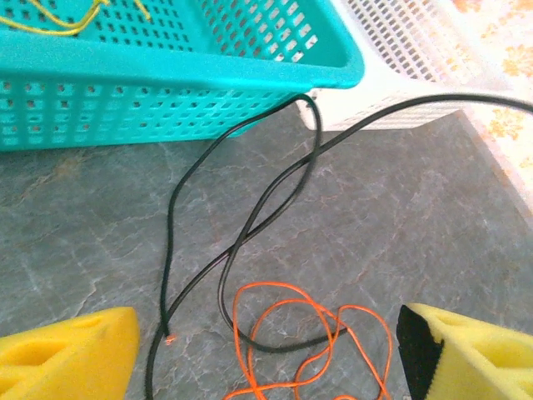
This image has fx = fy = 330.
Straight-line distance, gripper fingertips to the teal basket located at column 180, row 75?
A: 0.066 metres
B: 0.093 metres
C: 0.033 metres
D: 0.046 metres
B
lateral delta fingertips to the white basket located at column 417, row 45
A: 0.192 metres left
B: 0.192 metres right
B
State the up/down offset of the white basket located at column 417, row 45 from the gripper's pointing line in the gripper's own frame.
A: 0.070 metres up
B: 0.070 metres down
A
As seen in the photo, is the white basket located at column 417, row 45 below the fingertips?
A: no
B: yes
A
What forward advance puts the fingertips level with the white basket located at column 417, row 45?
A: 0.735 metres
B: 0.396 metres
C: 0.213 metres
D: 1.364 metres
B
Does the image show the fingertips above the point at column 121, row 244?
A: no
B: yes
A
